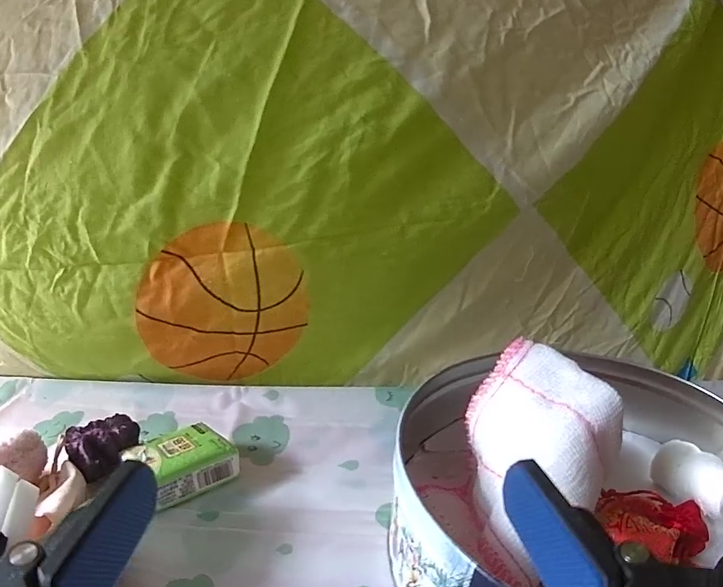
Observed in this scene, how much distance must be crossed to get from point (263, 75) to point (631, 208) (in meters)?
0.354

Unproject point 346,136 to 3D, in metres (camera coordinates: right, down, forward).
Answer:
(-0.010, -0.114, 0.289)

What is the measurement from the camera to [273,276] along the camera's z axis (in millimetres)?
319

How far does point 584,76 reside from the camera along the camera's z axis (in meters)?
0.296

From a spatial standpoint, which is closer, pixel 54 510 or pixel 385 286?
pixel 54 510

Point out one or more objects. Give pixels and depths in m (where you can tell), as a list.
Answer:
- round metal tin [425, 563]: 0.141 m
- basketball-print sheet [272, 150]: 0.287 m
- red embroidered pouch [650, 524]: 0.153 m
- green tissue pack [192, 468]: 0.223 m
- white gauze roll [697, 480]

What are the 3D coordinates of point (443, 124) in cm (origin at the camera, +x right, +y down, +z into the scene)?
(6.2, -12.8, 29.6)

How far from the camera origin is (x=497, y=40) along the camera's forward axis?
280mm

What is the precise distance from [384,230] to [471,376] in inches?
4.98

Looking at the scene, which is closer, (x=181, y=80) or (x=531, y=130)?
(x=181, y=80)

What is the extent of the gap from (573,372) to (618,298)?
24.7 centimetres

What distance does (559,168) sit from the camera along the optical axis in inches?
12.59

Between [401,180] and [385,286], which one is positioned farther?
[385,286]

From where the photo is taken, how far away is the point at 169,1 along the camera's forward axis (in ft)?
0.802

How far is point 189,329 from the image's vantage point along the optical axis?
329 millimetres

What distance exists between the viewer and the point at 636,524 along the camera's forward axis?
0.152 meters

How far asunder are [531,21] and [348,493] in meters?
0.388

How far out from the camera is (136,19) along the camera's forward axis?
9.62 inches
